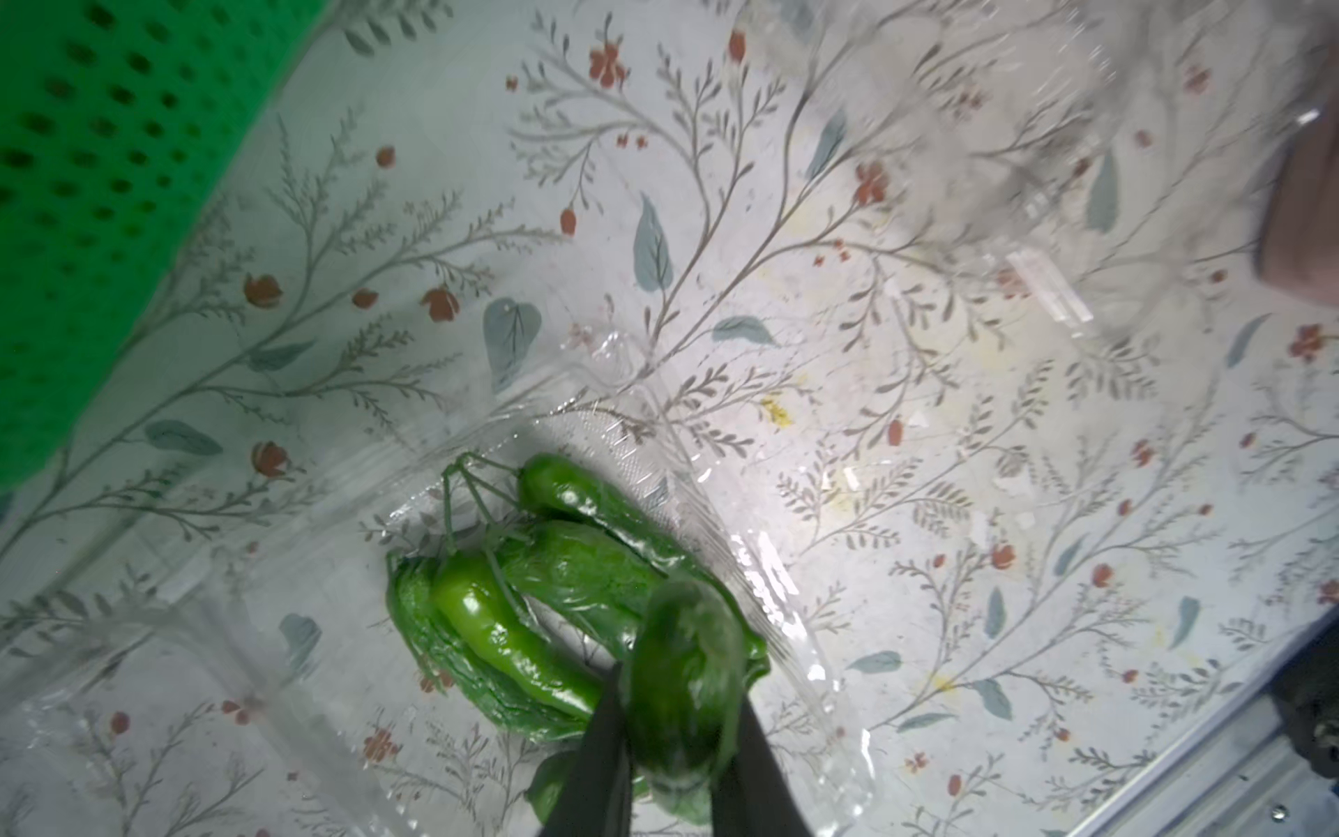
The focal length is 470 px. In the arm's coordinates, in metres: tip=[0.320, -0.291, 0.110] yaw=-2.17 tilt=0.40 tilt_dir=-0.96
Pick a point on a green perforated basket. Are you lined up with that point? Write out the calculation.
Green perforated basket: pixel (137, 85)
Going straight down, the gripper lands at: (638, 549)
Gap right in the picture ≈ -0.109 m
Gap up in the picture ≈ 0.118 m
Picture right, in the arm's axes = (cos(yaw), sin(yaw)) = (cos(-2.17), sin(-2.17)) = (-0.564, -0.826)
Picture up, in the arm's axes = (-sin(yaw), cos(yaw)) = (0.826, -0.564)
Move = gap right * picture right + gap up * picture up = -0.109 * (-0.564, -0.826) + 0.118 * (0.826, -0.564) = (0.159, 0.023) m
Goal = tip + move = (0.320, -0.291) + (0.159, 0.023) = (0.479, -0.268) m
Length of the move = sqrt(0.159^2 + 0.023^2) = 0.161 m
Lined up (within 0.02 m)? 0.161 >= 0.02, so no
